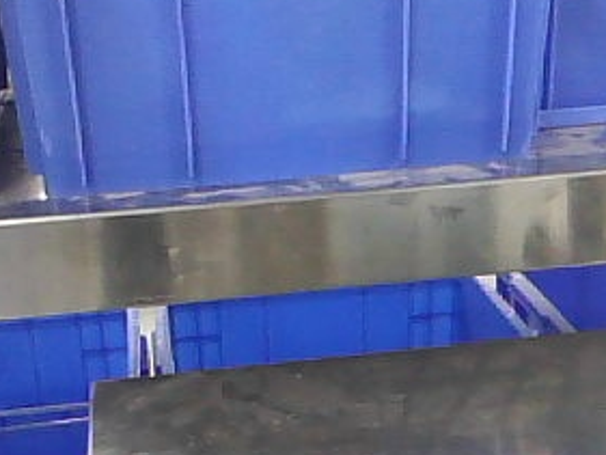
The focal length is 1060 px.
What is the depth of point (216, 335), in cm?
131.3
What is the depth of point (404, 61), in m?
0.65
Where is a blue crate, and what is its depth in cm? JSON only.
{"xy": [199, 37], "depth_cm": 62.9}
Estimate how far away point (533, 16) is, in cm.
64.8
